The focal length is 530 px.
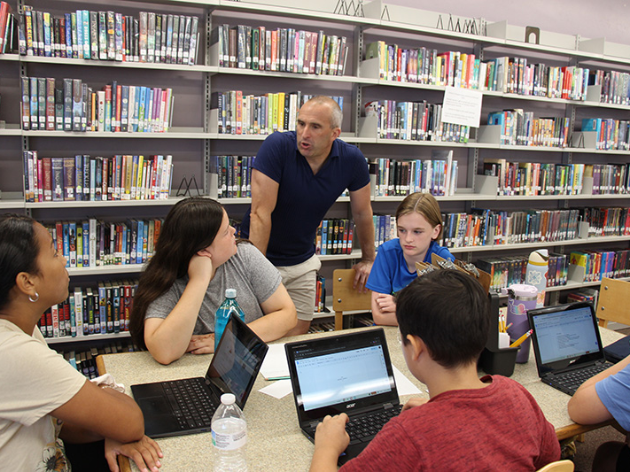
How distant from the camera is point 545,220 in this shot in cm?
453

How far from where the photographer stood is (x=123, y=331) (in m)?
3.19

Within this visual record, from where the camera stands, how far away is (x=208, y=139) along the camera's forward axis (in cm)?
346

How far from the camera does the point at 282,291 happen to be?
6.82 ft

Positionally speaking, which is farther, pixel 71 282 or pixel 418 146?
pixel 418 146

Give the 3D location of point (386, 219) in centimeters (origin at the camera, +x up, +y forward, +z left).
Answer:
(12, 390, -53)

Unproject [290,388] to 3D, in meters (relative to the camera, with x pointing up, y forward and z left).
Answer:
(-0.46, 1.60, 0.08)

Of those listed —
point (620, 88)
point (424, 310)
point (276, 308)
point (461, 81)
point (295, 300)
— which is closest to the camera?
point (424, 310)

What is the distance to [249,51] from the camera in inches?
129

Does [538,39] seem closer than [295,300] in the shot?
No

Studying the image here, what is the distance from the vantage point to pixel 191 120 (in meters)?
3.50

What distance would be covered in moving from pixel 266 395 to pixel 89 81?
8.13ft

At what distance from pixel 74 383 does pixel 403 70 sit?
3250mm

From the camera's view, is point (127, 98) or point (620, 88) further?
point (620, 88)

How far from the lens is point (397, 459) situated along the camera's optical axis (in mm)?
979

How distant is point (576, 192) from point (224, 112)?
10.6ft

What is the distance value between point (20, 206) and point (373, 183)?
2.20 m

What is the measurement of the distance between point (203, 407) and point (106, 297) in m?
1.92

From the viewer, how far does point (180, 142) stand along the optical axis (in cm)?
347

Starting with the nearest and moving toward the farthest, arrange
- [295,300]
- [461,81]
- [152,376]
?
[152,376], [295,300], [461,81]

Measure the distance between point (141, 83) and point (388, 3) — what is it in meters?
1.94

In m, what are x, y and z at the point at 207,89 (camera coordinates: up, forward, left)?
(0.95, 3.41, 0.69)

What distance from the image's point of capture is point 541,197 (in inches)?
173
